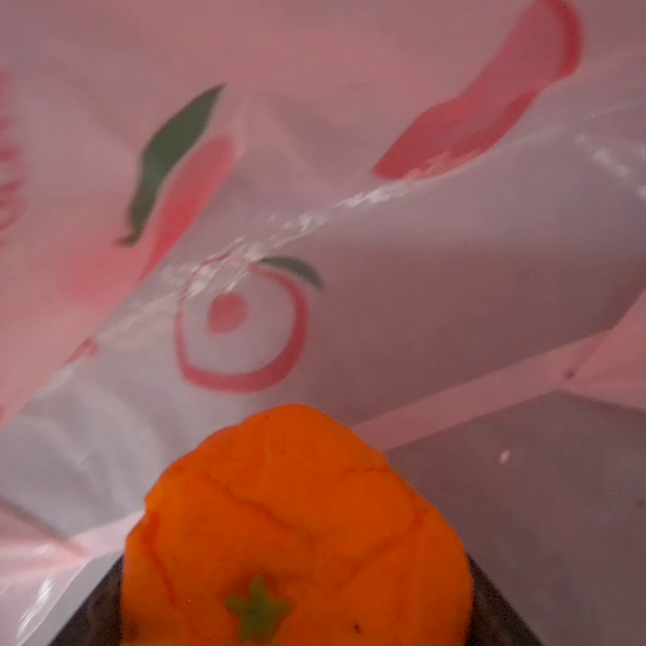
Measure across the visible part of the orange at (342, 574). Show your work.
Real span ≈ 5.8 cm
Endpoints: (123, 574), (469, 574)
Apparent span = 469 − 123 = 346 px
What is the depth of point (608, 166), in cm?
13.1
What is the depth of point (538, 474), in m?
0.12
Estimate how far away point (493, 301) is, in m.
0.14
